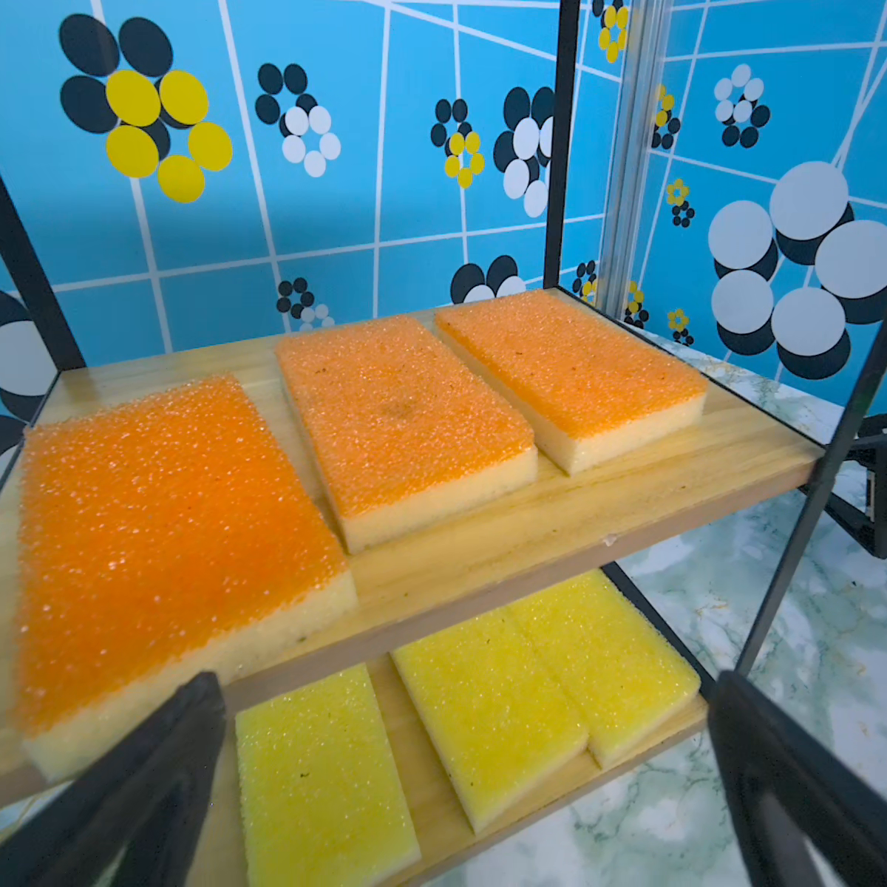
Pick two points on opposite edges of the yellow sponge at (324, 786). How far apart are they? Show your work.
Physical size ~ 6.8 cm
Edge pixels: (242, 810), (394, 766)
Size in the image = sqrt((394 - 242)**2 + (810 - 766)**2) = 158 px
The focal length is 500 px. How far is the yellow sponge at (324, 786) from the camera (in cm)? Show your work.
Distance from the camera = focal length * physical size / size in the image = 500 * 6.8 / 158 = 21.5 cm
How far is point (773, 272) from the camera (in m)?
0.617
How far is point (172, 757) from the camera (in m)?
0.081
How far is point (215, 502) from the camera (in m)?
0.142
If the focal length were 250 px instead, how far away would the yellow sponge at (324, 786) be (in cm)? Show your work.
Distance from the camera = focal length * physical size / size in the image = 250 * 6.8 / 158 = 10.8 cm
